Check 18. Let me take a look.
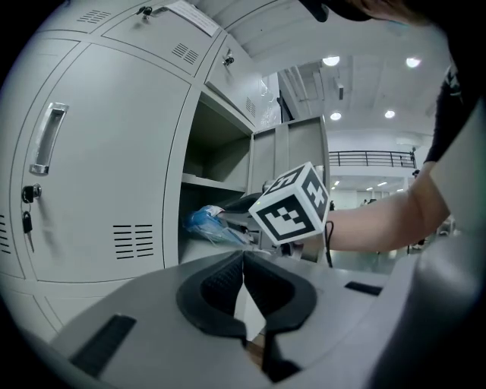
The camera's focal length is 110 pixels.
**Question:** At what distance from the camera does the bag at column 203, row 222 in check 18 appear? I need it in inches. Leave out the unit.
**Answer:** 9.9

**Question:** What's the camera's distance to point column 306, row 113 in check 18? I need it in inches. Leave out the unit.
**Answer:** 163.8

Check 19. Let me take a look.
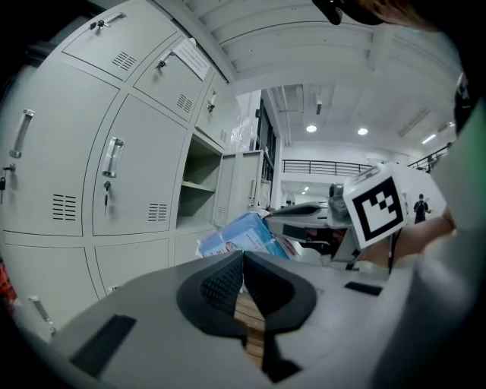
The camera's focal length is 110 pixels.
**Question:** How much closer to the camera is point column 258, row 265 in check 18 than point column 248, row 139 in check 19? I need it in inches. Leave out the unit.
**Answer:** 42.2

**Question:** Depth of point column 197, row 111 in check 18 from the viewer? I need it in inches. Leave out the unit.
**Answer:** 11.6

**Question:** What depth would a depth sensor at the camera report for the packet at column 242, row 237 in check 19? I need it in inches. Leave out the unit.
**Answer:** 7.6

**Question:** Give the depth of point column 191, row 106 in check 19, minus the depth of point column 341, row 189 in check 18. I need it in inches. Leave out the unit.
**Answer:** -167.3

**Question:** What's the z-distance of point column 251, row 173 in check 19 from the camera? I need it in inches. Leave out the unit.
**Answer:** 22.4

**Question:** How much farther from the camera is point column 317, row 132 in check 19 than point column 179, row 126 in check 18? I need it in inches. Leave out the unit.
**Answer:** 191.5

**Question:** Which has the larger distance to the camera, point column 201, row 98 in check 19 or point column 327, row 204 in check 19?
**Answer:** point column 201, row 98 in check 19

